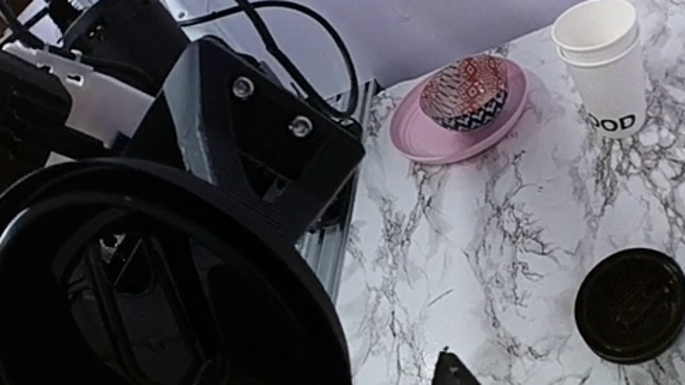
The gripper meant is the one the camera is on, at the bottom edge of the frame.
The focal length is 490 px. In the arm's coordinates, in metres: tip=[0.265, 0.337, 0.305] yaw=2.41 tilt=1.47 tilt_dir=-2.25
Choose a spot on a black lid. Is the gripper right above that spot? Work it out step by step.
Black lid: at (632, 309)
Going straight down, the gripper lands at: (326, 382)
Error right in the picture ≈ 0.113 m
Error up in the picture ≈ 0.128 m
Picture right, in the arm's axes = (cos(yaw), sin(yaw)) = (cos(2.41), sin(2.41)) = (-0.744, 0.668)
Picture up, in the arm's axes = (-sin(yaw), cos(yaw)) = (-0.668, -0.744)
Move = error right * picture right + error up * picture up = 0.113 * (-0.744, 0.668) + 0.128 * (-0.668, -0.744) = (-0.170, -0.020) m
New position = tip + move = (0.265, 0.337) + (-0.170, -0.020) = (0.095, 0.317) m
Length of the move = sqrt((-0.170)^2 + (-0.020)^2) = 0.171 m
Lined up (within 0.02 m)? 0.171 >= 0.02, so no
